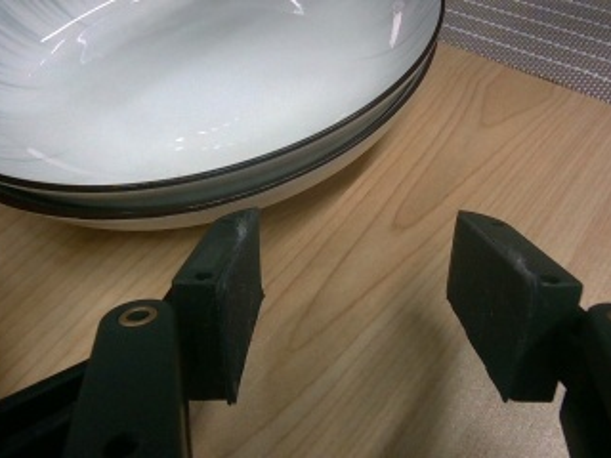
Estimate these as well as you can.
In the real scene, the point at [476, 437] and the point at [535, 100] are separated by 12.8 cm, point to point.
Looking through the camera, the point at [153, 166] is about 14.1 cm away.
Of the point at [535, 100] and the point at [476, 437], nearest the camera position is the point at [476, 437].
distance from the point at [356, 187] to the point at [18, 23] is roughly 15.6 cm
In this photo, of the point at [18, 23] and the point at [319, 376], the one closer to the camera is the point at [319, 376].
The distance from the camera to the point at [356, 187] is 14.2 cm.
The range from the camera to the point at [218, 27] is 18.3 cm.
